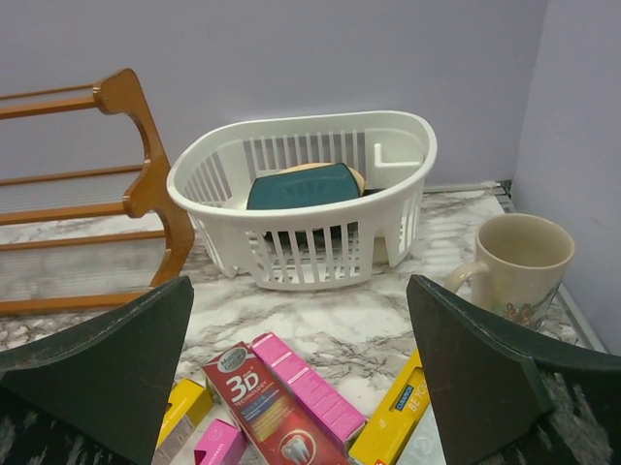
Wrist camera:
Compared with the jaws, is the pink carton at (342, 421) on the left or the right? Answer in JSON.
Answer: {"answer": "right"}
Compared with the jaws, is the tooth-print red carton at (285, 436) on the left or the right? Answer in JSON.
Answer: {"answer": "left"}
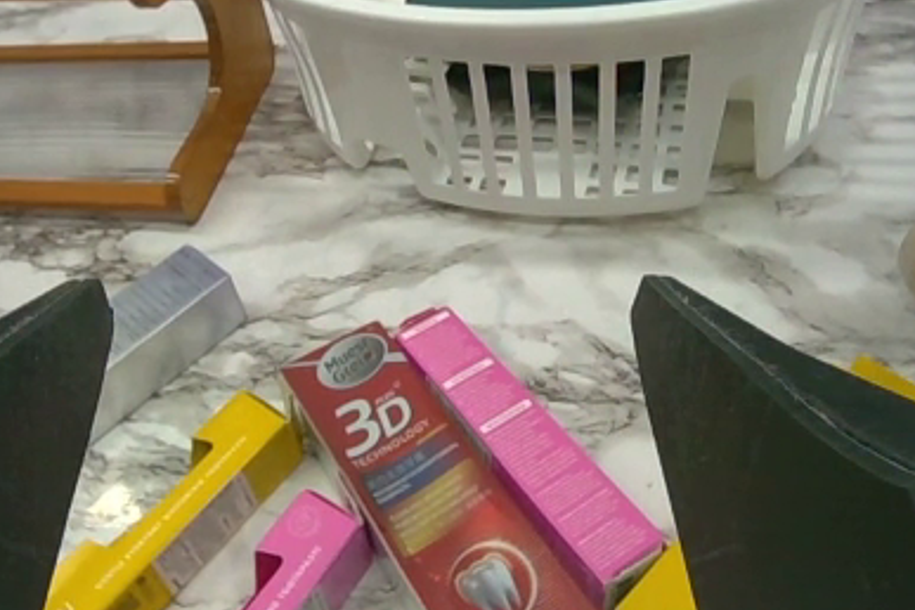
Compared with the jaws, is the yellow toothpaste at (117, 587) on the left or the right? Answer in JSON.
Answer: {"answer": "left"}
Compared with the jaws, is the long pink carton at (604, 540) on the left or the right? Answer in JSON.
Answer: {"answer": "right"}
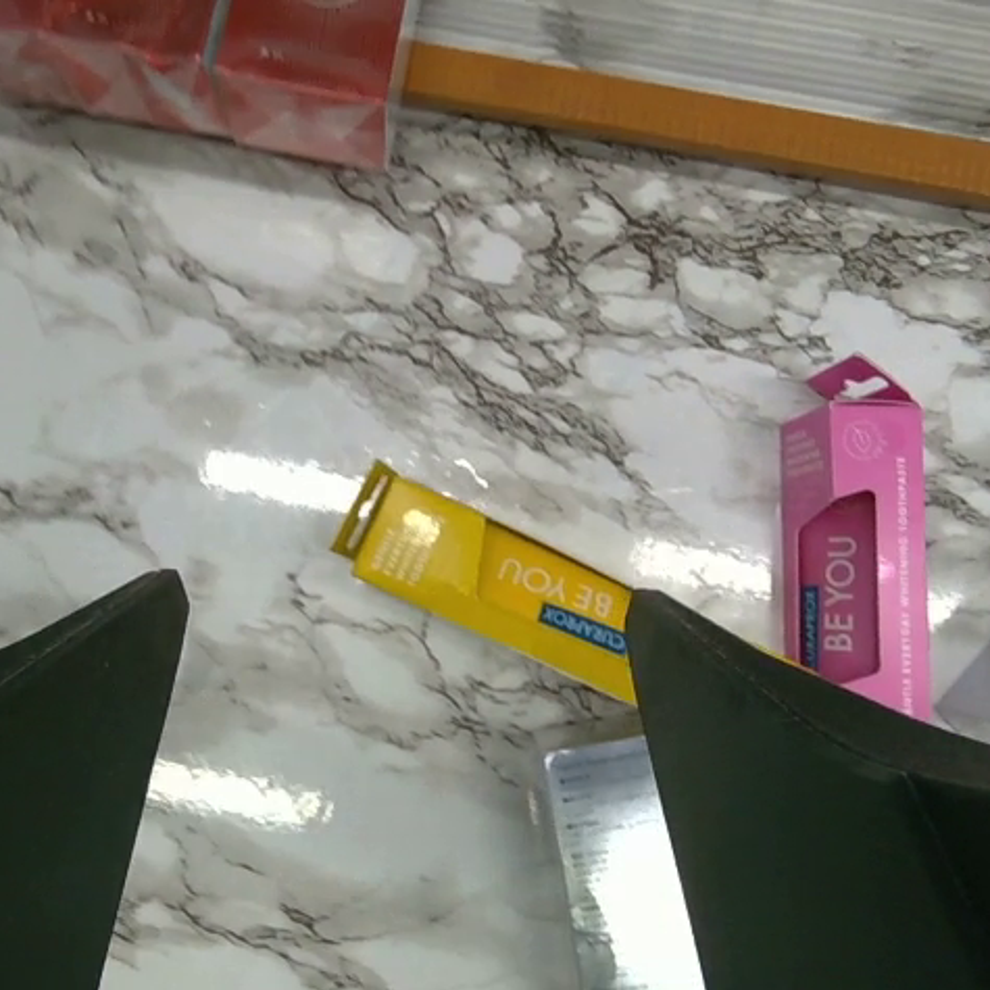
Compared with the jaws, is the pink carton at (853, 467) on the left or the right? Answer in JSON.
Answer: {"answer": "right"}
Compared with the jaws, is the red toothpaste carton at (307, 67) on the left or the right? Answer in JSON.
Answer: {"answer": "left"}
